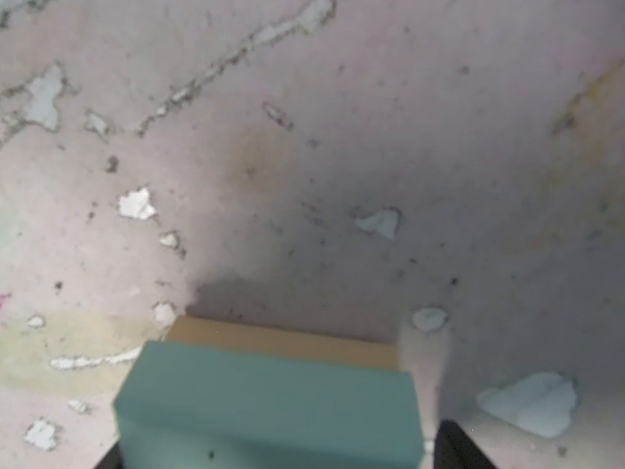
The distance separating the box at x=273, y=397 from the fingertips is 27 mm.
